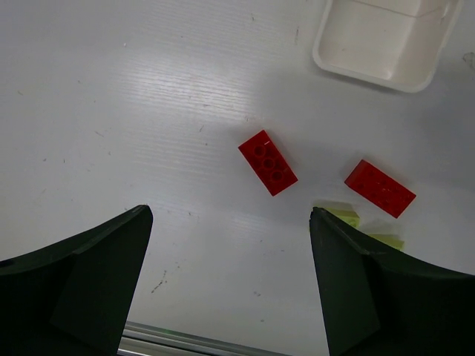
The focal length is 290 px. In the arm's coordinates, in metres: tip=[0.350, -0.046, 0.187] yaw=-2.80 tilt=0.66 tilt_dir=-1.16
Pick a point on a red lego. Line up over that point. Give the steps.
Red lego: pixel (260, 150)
Where the gripper would land: (240, 160)
Error right in the picture ≈ 0.021 m
Error up in the picture ≈ 0.014 m
Picture right, in the arm's axes = (cos(yaw), sin(yaw)) = (cos(-2.80), sin(-2.80)) = (-0.942, -0.335)
Picture up, in the arm's axes = (-sin(yaw), cos(yaw)) = (0.335, -0.942)
Move = error right * picture right + error up * picture up = 0.021 * (-0.942, -0.335) + 0.014 * (0.335, -0.942) = (-0.015, -0.020) m
Goal = tip + move = (0.350, -0.046) + (-0.015, -0.020) = (0.335, -0.066) m
Distance to move = sqrt((-0.015)^2 + (-0.020)^2) = 0.025 m
Lined up to begin with (within 0.02 m)? 0.025 >= 0.02, so no
